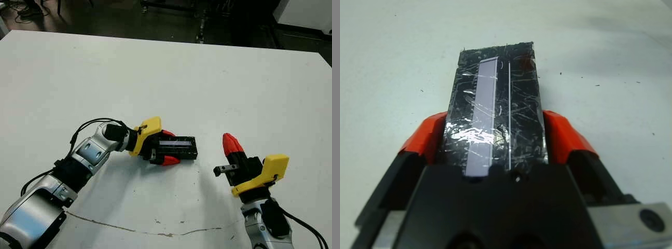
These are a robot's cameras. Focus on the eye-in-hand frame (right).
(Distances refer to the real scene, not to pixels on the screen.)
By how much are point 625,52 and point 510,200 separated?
0.667 ft

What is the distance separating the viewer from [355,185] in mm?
127

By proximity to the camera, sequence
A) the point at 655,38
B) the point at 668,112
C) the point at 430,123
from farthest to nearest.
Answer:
the point at 655,38 → the point at 668,112 → the point at 430,123

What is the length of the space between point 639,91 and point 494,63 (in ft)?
0.444

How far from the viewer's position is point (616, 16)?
0.631 ft

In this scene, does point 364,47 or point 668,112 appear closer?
point 668,112

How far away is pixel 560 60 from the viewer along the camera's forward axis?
16.9 centimetres

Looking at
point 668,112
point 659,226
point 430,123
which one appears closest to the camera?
point 659,226

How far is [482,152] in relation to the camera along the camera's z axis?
0.092 metres

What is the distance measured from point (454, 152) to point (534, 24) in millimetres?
198

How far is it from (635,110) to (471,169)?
14.8 centimetres

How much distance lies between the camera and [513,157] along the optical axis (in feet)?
0.291

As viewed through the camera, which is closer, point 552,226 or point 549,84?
point 552,226

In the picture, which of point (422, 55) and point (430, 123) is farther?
point (422, 55)

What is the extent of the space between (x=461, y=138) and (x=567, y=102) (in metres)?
0.106

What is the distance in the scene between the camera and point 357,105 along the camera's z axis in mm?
166

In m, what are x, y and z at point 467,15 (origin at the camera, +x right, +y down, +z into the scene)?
(-0.042, -0.168, 0.226)

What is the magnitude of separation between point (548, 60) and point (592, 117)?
0.260 ft

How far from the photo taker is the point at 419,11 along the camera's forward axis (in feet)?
0.790

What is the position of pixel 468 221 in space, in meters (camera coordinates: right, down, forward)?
(-0.008, 0.027, 0.046)

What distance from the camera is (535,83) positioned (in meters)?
0.111

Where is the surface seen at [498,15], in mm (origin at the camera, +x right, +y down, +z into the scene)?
(3, -162, 219)

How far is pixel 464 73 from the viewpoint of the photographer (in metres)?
0.124
